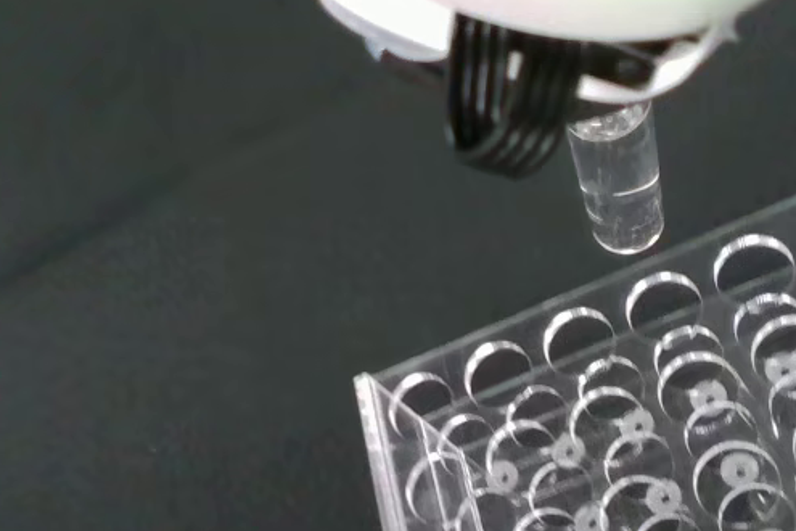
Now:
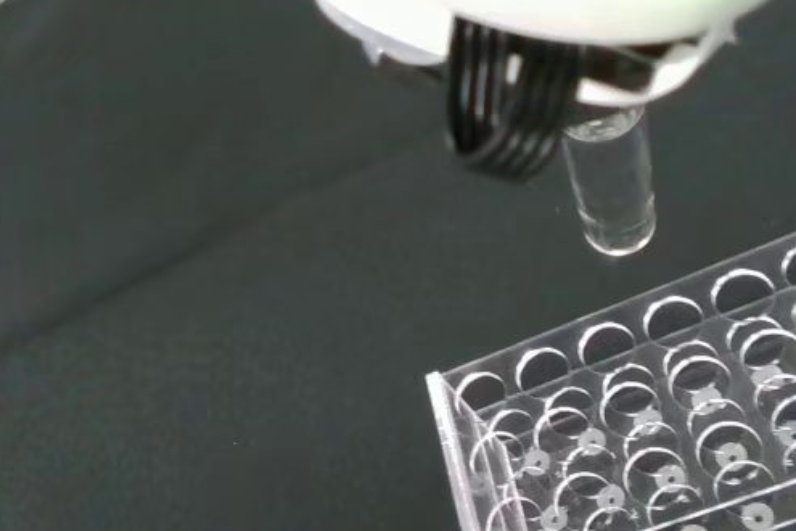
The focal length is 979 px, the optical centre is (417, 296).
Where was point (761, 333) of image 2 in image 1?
[776, 323]
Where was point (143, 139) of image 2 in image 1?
[53, 91]
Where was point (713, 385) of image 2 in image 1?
[717, 381]
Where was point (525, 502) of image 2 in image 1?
[486, 528]
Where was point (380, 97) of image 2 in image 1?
[320, 36]
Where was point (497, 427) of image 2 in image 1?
[450, 435]
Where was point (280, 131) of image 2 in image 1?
[206, 78]
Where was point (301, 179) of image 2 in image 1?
[228, 134]
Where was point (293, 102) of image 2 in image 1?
[221, 44]
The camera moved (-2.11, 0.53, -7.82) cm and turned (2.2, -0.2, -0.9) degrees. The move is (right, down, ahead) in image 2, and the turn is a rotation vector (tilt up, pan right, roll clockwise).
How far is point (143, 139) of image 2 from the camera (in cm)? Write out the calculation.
Match in image 1: (53, 91)
Lens distortion: small
Corrected for the turn = (53, 91) rotated by (-2.2, 0.2, 0.9) degrees = (62, 125)
Disparity in x = 62 − 143 = -81 px
Pixels from centre = 62 − 417 = -355 px
Depth = (focal length × move right − pixels from centre × move ahead) ÷ disparity = (979 × (-2.11) − (-355) × (-7.82)) ÷ (-81) = (-2065.69 − 2776.1) ÷ (-81) = -4841.79 ÷ (-81) = 59.8 cm
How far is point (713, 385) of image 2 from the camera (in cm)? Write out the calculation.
Match in image 1: (717, 381)
Lens distortion: small
Corrected for the turn = (717, 381) rotated by (-2.2, 0.2, 0.9) degrees = (720, 424)
Disparity in y = 424 − 385 = 39 px
Pixels from centre = 424 − 296 = 128 px
Depth = (focal length × move down − pixels from centre × move ahead) ÷ disparity = (979 × 0.53 − 128 × (-7.82)) ÷ 39 = (518.87 − (-1000.96)) ÷ 39 = 1519.83 ÷ 39 = 39.0 cm
